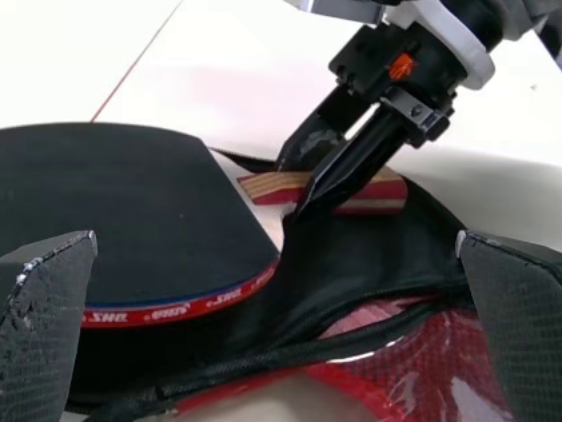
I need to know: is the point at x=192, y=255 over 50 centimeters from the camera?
no
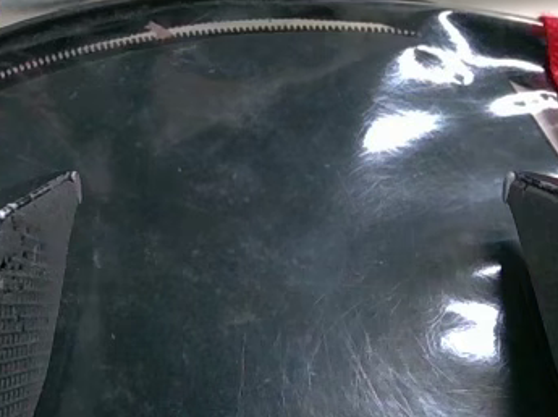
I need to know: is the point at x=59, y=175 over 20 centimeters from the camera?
no
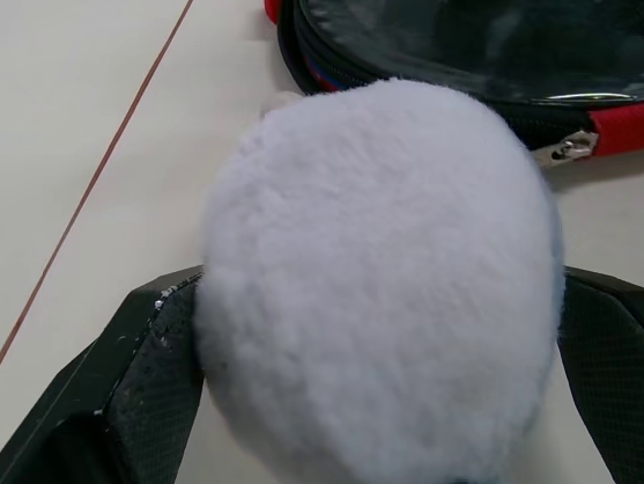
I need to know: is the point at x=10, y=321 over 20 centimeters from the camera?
no
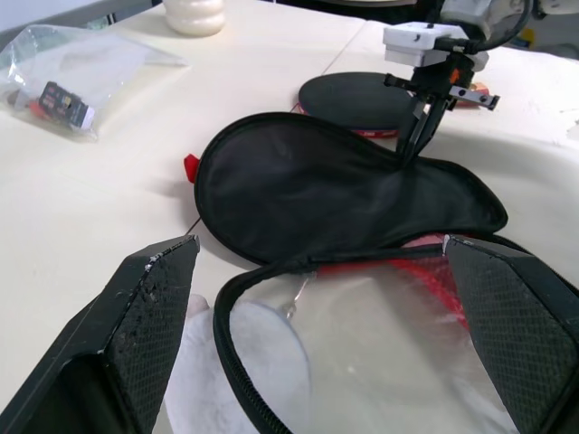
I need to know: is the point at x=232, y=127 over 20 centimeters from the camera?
yes
